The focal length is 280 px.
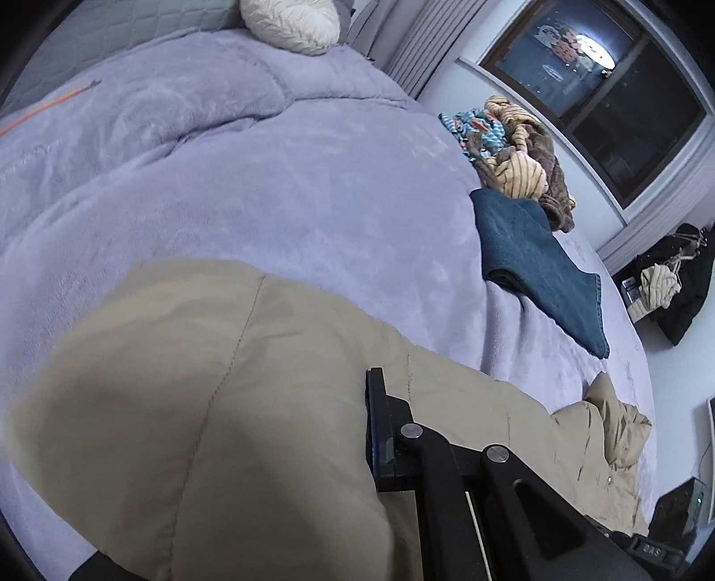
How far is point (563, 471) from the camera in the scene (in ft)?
0.494

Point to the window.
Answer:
(603, 89)

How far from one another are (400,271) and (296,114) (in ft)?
0.830

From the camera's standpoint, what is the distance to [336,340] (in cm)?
11.9

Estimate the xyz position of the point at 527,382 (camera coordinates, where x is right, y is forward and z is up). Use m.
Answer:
(0.178, 0.247, -0.082)

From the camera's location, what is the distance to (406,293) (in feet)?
0.724

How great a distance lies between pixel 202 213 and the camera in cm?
16.4

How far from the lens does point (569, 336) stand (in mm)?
381

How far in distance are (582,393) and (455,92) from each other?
5.518ft

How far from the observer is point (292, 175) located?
22.7 cm

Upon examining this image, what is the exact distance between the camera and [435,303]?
0.232 metres

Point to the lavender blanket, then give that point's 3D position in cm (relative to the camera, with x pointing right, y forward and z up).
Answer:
(268, 178), at (-7.8, 21.0, 10.8)

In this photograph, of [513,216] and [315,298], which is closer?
[315,298]

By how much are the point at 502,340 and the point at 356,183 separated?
0.714ft

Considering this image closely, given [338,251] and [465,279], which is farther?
[465,279]

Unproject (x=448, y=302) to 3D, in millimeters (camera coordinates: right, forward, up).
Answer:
(81, 241, 3)

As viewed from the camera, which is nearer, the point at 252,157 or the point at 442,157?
the point at 252,157

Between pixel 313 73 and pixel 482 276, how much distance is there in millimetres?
634

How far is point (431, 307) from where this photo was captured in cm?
22.6
